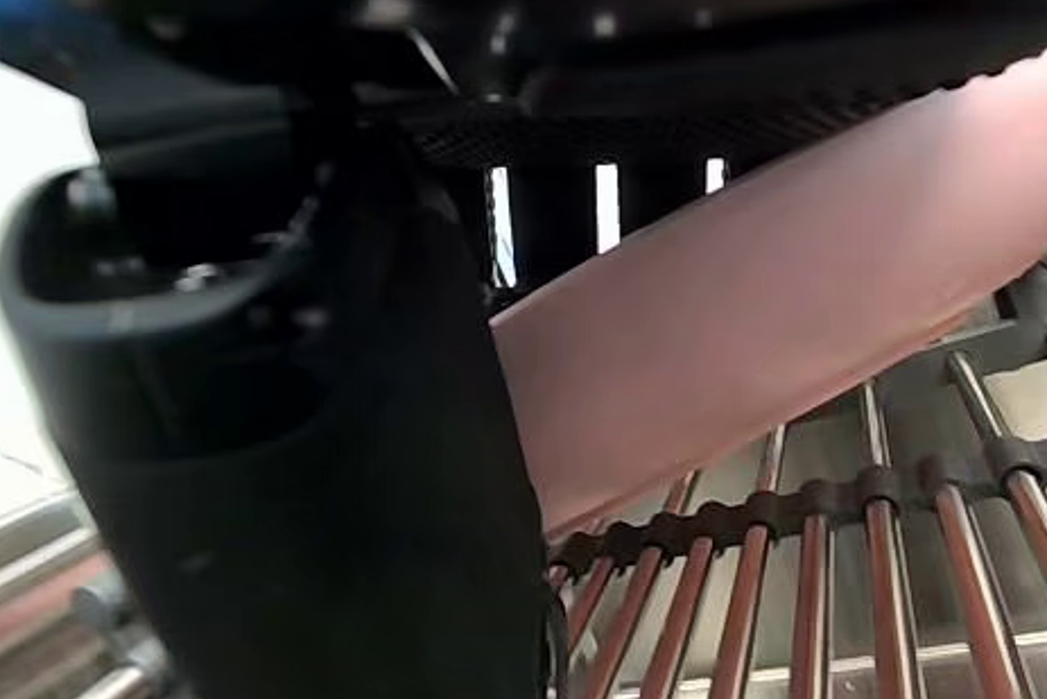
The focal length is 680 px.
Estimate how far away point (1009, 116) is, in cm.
9.3
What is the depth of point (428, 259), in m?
0.06
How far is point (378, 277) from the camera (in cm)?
5.5
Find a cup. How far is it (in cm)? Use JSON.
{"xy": [831, 274], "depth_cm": 9.0}
